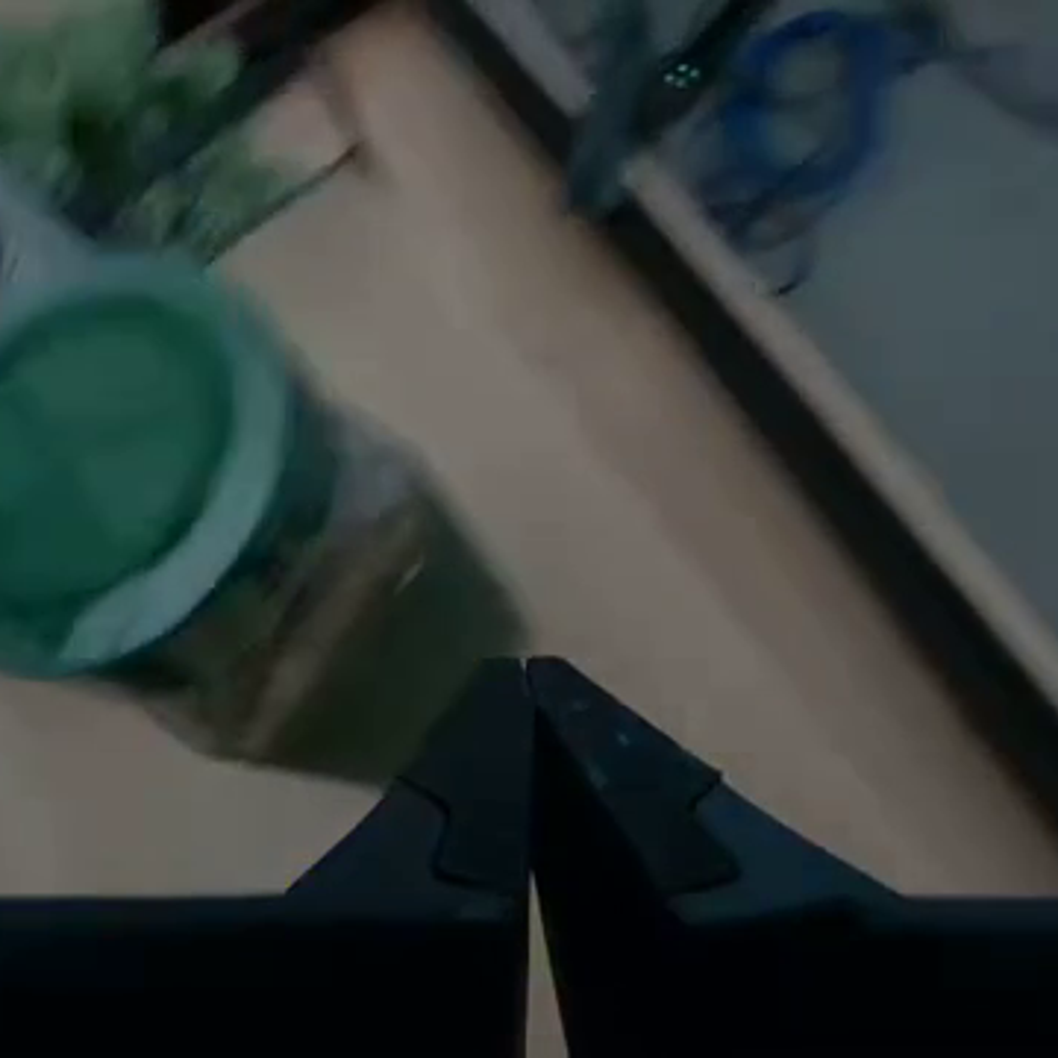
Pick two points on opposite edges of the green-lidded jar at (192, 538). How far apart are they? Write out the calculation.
Real span ≈ 4.4 cm
Edges: (60, 676), (323, 403)
Span in pixels = √((323 - 60)² + (676 - 403)²) = 379 px
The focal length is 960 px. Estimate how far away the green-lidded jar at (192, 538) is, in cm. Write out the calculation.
Depth = focal length · real span / span in pixels = 960 · 4.4 / 379 = 11.1 cm
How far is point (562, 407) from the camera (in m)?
0.355
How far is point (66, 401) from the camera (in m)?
0.112
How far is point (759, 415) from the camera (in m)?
0.336
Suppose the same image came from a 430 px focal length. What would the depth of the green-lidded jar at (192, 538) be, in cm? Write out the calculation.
Depth = focal length · real span / span in pixels = 430 · 4.4 / 379 = 5.0 cm
